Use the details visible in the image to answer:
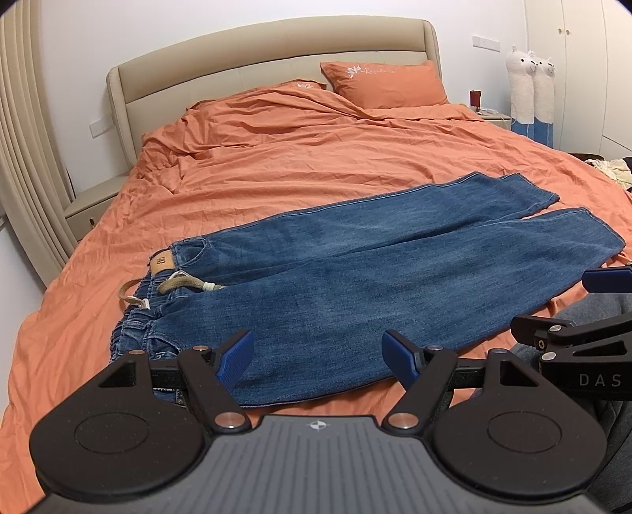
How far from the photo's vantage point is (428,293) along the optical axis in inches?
14.91

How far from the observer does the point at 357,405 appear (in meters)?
0.284

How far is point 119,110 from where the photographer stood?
1111mm

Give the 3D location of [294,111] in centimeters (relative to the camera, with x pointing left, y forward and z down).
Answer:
(9.3, 113.7, -64.0)

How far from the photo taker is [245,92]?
1.215 meters

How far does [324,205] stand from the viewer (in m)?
0.611

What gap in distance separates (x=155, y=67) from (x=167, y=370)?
1623 mm

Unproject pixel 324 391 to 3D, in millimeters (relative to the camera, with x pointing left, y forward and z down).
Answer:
(-8, 291, 134)

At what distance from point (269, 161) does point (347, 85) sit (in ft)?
2.583

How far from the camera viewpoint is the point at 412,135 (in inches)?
38.63

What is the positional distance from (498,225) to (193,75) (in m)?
1.481

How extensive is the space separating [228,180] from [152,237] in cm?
29.4

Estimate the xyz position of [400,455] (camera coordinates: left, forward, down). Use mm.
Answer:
(-17, 49, 39)

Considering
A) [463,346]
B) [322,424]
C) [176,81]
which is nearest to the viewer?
[322,424]

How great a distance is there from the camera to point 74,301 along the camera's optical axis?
1.395 feet

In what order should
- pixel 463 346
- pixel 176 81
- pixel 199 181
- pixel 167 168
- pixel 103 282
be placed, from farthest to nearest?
1. pixel 176 81
2. pixel 167 168
3. pixel 199 181
4. pixel 103 282
5. pixel 463 346

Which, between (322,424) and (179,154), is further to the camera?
(179,154)

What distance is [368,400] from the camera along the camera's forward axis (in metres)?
0.287

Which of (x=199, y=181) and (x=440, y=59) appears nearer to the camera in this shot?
(x=199, y=181)

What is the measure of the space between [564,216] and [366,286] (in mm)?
503

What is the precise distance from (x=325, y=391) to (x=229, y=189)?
539 mm

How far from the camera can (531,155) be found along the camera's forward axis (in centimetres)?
73.7

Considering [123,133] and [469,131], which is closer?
[469,131]
